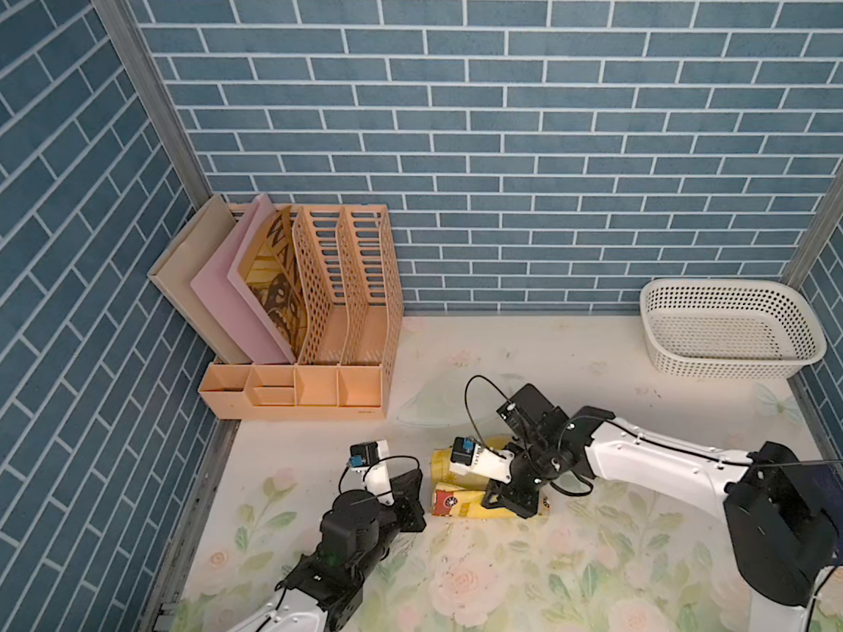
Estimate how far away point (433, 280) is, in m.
1.196
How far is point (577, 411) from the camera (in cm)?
70.0
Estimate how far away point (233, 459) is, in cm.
100.1
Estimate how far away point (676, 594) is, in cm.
85.3
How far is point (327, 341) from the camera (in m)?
1.180
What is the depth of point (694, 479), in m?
0.536
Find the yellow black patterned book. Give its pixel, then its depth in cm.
(272, 268), 100.6 cm
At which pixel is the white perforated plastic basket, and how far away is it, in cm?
(695, 331), 120.0 cm
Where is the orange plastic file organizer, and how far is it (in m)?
(348, 364), 1.083 m
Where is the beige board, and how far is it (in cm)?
(174, 273), 88.3 cm
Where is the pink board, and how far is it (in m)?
(219, 282), 0.922 m
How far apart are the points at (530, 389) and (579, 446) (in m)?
0.125
